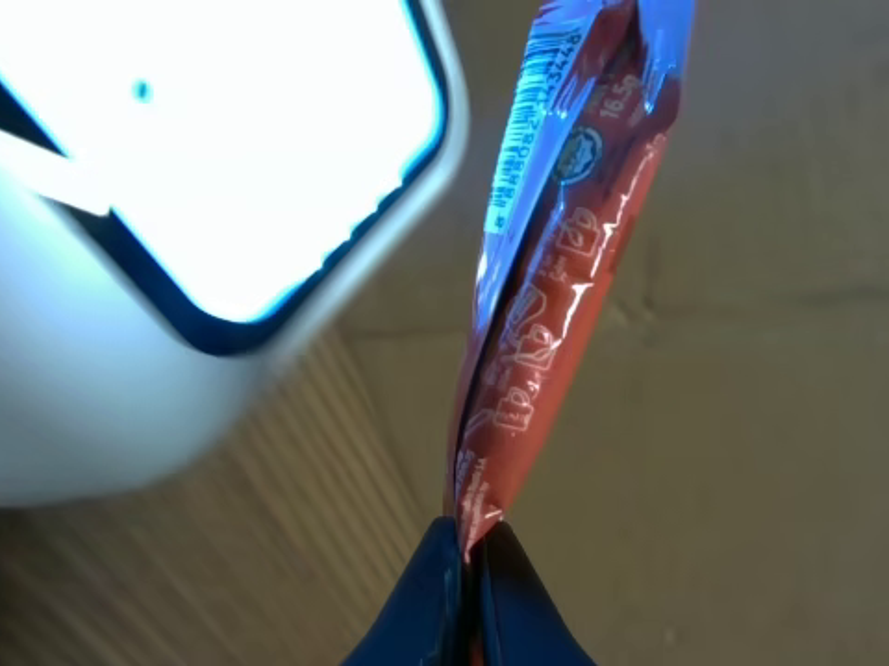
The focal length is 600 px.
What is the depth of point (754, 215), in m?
0.188
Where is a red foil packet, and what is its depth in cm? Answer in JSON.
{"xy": [597, 102], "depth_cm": 7.9}
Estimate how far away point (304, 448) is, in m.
0.212
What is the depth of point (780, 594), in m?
0.271
